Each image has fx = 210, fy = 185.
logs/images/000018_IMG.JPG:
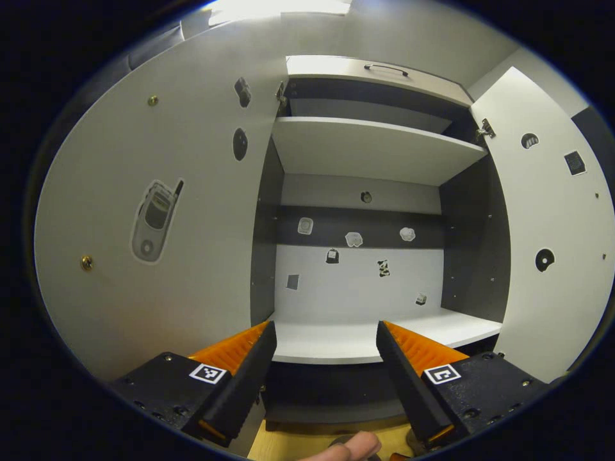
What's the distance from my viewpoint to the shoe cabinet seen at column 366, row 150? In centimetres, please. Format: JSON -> {"estimate_cm": 42.9}
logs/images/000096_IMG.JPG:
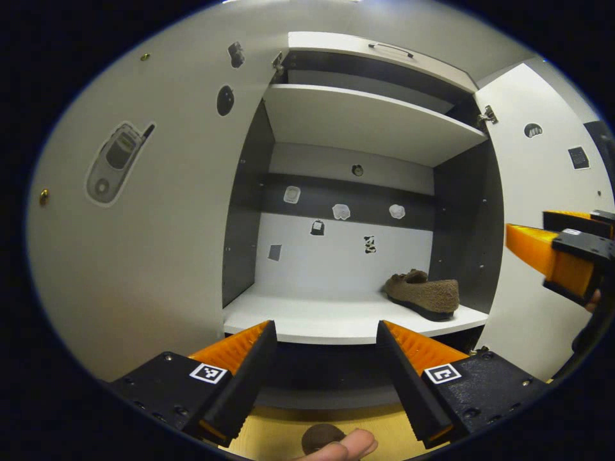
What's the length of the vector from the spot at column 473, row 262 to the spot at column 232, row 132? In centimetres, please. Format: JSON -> {"estimate_cm": 51.3}
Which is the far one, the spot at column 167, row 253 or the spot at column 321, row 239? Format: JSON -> {"estimate": "spot at column 321, row 239"}
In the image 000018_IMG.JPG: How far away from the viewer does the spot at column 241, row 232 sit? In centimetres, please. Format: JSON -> {"estimate_cm": 24.0}
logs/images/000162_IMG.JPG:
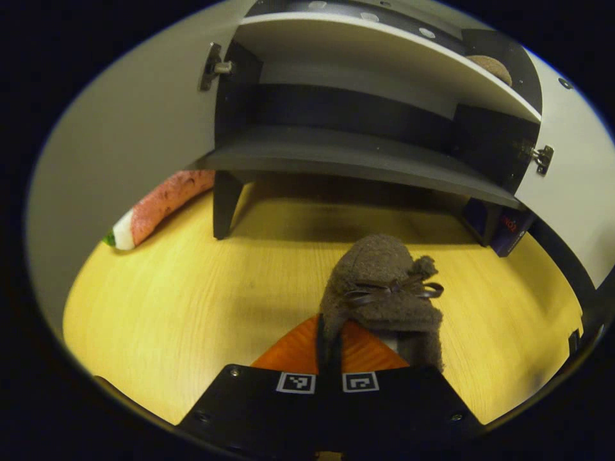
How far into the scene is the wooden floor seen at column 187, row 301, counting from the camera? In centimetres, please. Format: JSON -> {"estimate_cm": 17.0}
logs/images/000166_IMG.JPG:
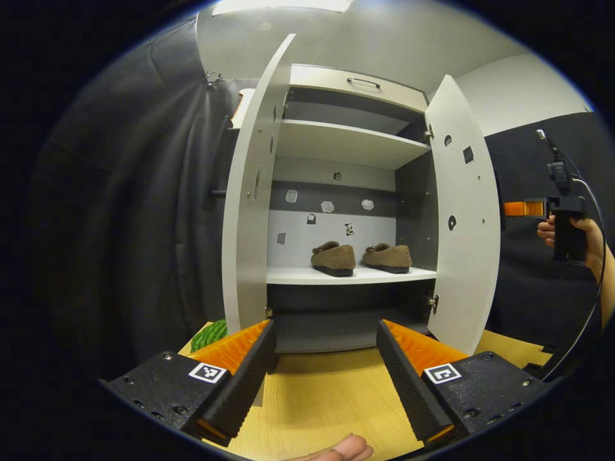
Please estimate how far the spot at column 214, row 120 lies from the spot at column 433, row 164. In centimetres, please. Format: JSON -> {"estimate_cm": 93.6}
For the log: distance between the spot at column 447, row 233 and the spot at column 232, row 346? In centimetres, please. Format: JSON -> {"estimate_cm": 54.9}
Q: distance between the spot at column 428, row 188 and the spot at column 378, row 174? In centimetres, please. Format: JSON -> {"estimate_cm": 25.1}
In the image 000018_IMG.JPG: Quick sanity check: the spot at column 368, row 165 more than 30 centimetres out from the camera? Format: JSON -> {"estimate": true}
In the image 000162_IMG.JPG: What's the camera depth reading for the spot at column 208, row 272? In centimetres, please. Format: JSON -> {"estimate_cm": 20.3}
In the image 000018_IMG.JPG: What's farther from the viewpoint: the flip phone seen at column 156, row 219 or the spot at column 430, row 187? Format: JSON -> {"estimate": "spot at column 430, row 187"}
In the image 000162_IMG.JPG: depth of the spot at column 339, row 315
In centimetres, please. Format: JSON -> {"estimate_cm": 12.8}
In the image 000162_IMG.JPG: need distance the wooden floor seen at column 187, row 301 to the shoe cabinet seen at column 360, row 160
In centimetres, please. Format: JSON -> {"estimate_cm": 23.5}
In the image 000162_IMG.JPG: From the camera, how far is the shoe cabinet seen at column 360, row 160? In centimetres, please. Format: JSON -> {"estimate_cm": 18.6}
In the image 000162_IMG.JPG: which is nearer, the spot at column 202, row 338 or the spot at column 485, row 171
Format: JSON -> {"estimate": "spot at column 202, row 338"}
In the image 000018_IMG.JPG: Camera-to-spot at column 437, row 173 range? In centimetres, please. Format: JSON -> {"estimate_cm": 46.9}
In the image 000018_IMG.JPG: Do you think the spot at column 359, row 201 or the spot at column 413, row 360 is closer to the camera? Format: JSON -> {"estimate": "spot at column 413, row 360"}
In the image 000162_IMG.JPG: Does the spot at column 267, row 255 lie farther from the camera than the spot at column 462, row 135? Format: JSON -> {"estimate": false}
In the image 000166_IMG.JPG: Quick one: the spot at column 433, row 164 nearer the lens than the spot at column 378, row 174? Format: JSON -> {"estimate": true}
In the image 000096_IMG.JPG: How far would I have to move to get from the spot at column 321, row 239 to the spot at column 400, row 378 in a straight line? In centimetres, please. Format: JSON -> {"estimate_cm": 45.4}
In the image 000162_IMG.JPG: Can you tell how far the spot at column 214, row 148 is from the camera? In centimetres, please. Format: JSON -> {"estimate_cm": 17.0}
